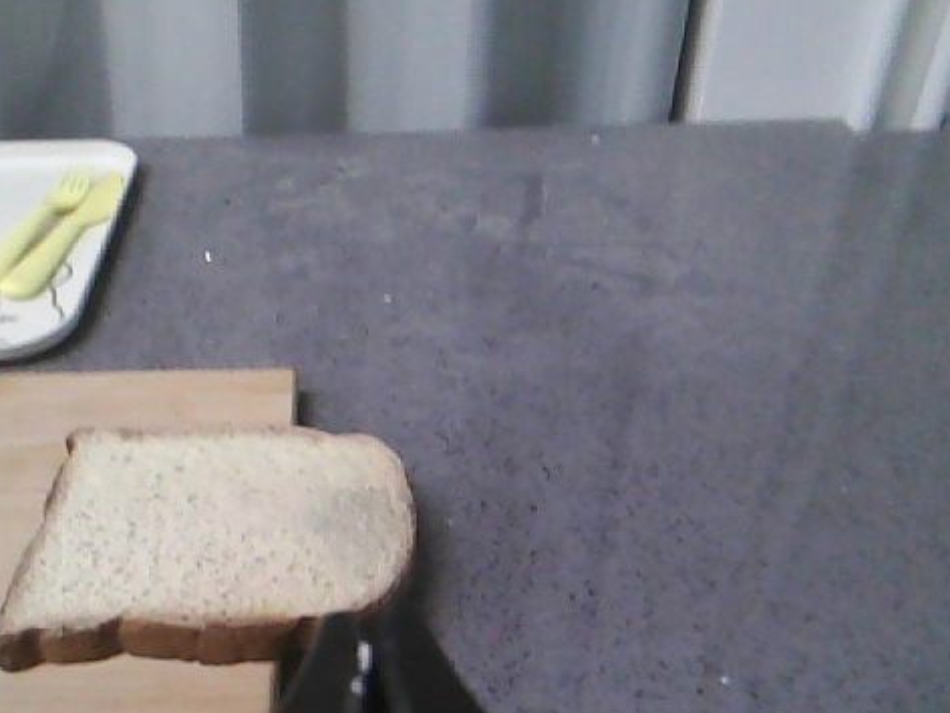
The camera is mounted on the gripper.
Q: Does the bread at (204, 546) surpass 200mm in width? (yes/no)
A: no
Q: Can you tell how far the bread at (204, 546) is from the camera, in millimeters?
A: 350mm
